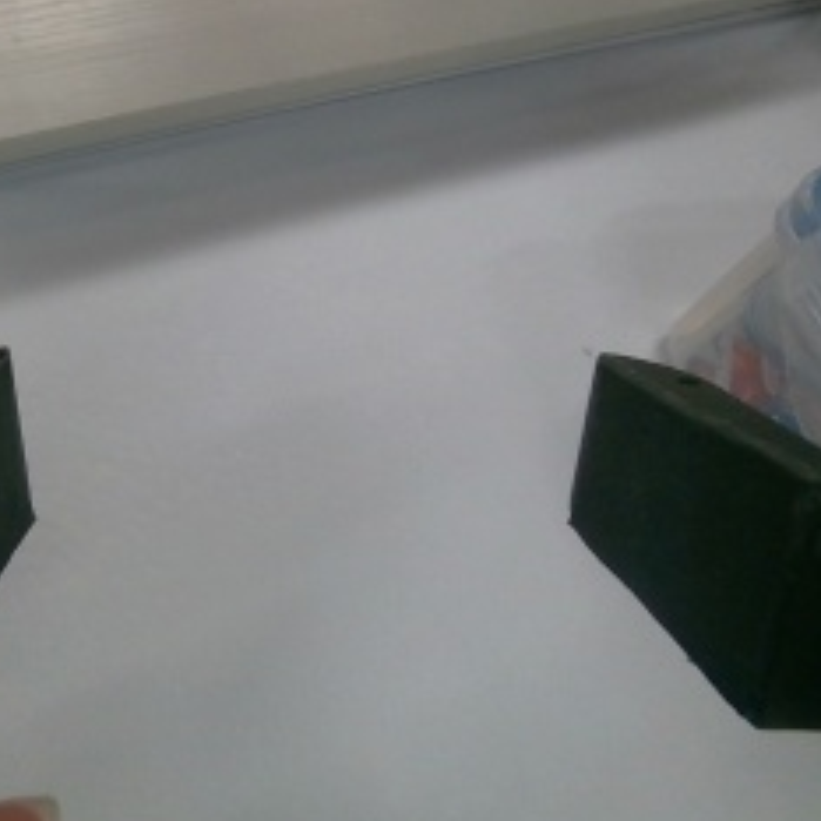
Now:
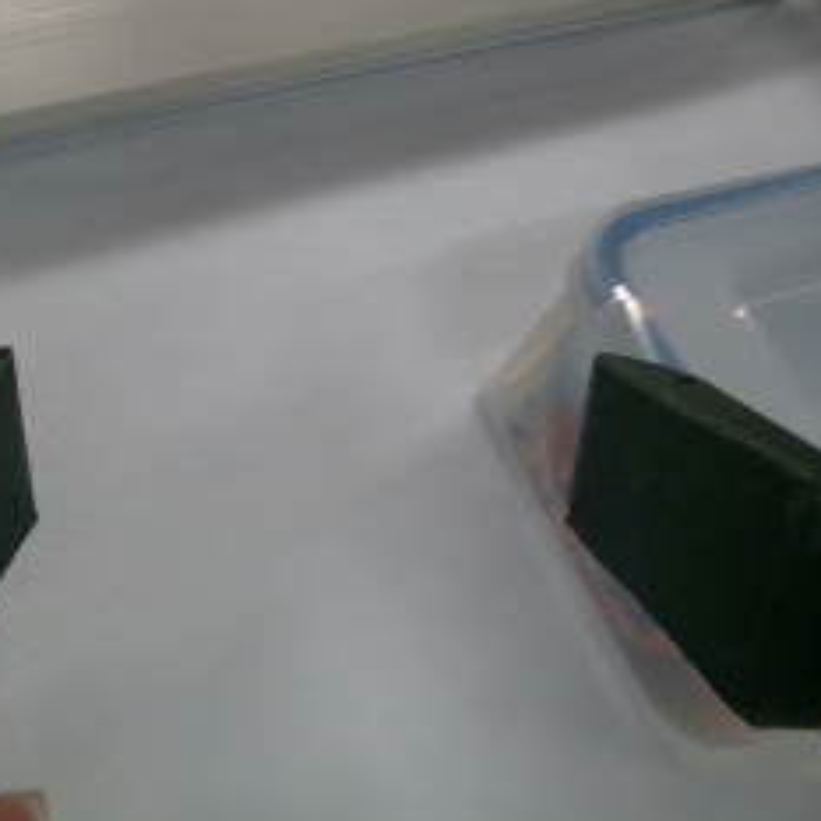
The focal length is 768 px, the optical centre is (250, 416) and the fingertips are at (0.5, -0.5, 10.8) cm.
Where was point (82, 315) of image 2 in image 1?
[134, 315]
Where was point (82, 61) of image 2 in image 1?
[141, 76]
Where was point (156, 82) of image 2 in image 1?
[212, 95]
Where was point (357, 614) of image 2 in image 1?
[388, 616]
